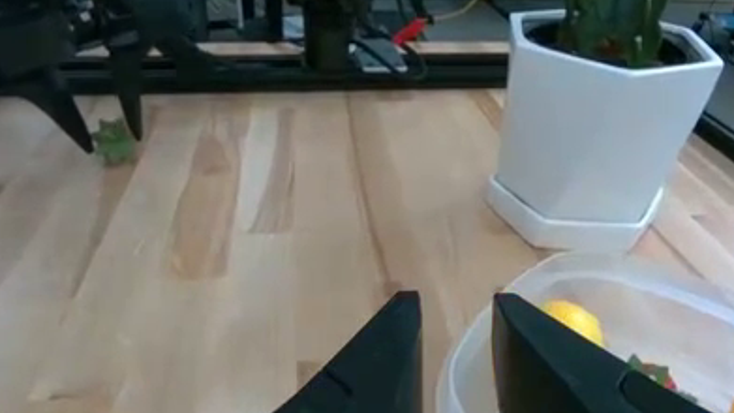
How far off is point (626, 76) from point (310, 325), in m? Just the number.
0.231
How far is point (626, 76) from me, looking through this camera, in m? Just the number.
0.341
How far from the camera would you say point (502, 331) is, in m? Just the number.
0.094
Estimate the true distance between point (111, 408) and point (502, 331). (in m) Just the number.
0.270
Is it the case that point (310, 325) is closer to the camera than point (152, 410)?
nope
